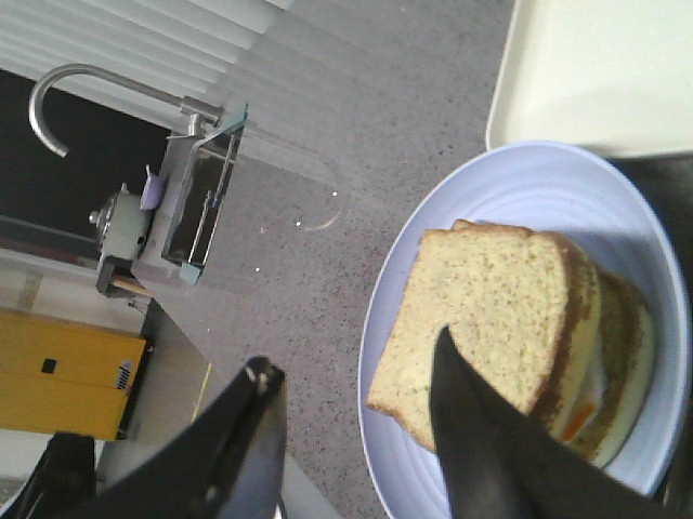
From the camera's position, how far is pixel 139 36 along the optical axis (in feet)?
4.195

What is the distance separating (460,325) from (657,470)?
0.100m

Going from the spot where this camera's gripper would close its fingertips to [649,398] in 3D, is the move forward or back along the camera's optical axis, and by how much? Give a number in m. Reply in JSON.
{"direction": "forward", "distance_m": 0.103}

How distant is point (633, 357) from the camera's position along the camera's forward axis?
0.220 metres

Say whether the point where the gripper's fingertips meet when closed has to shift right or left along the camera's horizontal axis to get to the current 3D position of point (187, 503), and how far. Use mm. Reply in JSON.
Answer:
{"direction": "left", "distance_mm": 22}

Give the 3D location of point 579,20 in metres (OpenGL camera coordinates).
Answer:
(0.139, 0.134, -0.316)

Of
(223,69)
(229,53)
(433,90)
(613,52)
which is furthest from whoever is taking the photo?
(223,69)

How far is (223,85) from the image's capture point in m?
1.317

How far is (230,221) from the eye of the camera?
90.1 centimetres

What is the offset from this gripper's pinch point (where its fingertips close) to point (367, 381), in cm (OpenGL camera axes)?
(1.4, -6.1, -25.1)

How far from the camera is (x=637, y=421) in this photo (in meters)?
0.224

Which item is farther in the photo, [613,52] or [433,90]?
[433,90]

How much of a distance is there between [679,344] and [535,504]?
18.3 centimetres

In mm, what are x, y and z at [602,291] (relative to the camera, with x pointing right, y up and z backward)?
(110, -19, -228)

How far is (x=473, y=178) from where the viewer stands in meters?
0.318

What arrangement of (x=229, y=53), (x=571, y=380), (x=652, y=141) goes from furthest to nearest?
(x=229, y=53) → (x=652, y=141) → (x=571, y=380)

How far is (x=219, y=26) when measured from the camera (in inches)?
44.71

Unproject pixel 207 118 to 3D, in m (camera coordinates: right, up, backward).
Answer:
(-0.321, 0.305, -1.266)

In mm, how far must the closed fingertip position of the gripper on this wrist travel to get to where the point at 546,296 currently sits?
140

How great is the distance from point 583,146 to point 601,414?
0.459 ft

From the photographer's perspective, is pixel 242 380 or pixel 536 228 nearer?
pixel 242 380

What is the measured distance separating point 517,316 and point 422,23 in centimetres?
34.7

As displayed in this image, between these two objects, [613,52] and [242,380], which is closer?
[242,380]

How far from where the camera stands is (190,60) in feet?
4.395

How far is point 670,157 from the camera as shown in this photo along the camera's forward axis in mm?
241

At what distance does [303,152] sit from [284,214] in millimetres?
82

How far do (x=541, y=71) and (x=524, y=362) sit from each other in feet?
0.639
